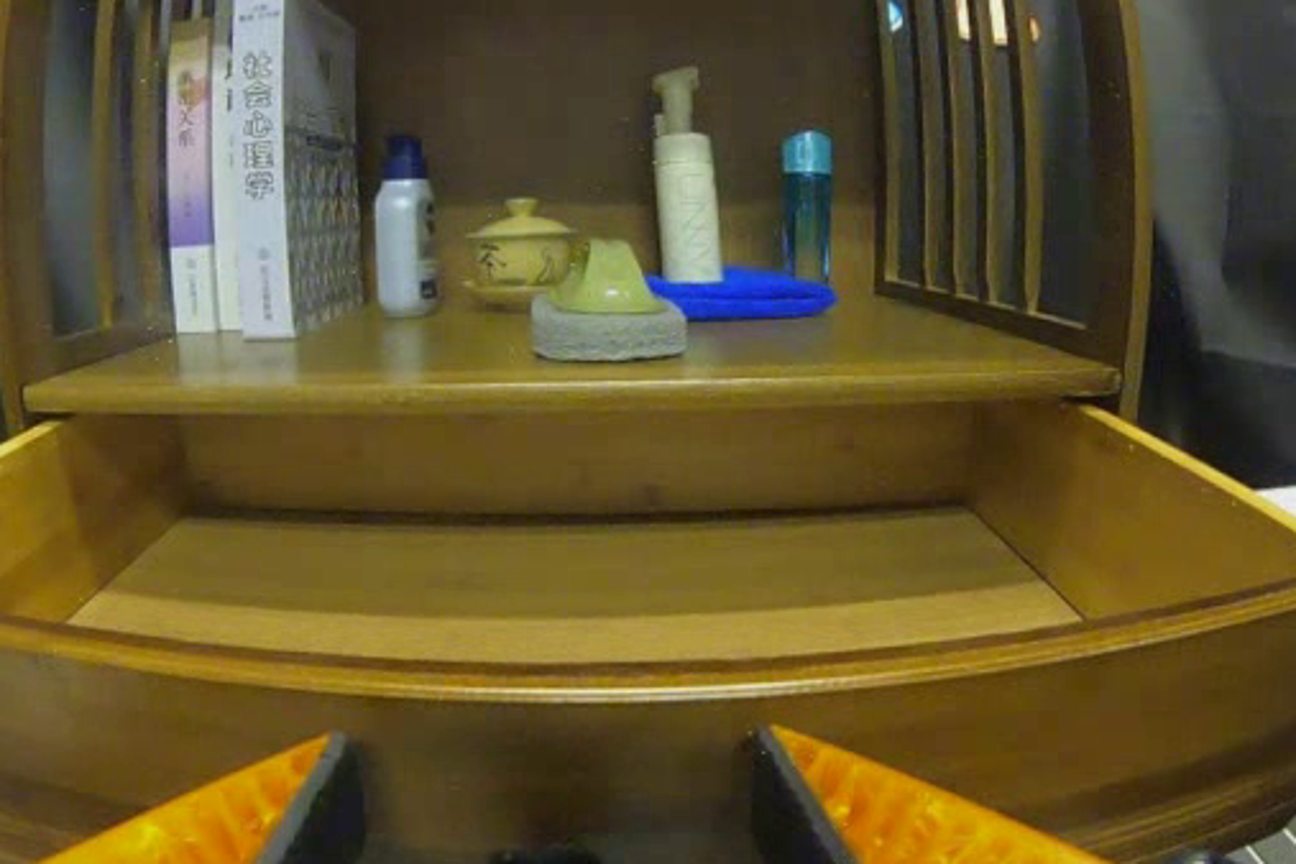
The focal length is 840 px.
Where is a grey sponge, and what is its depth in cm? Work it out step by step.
Location: (578, 333)
Edges: (532, 327), (686, 327)
Size in the image = 686 - 532 = 154 px
Actual size: about 7.4 cm
Depth = focal length * actual size / size in the image = 840 * 7.4 / 154 = 40.4 cm
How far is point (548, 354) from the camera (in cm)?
40.6
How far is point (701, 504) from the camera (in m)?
0.481
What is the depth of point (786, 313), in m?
0.522
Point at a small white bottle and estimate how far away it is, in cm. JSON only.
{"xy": [407, 200], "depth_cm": 54.0}
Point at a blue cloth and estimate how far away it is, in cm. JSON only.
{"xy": [747, 295], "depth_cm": 52.3}
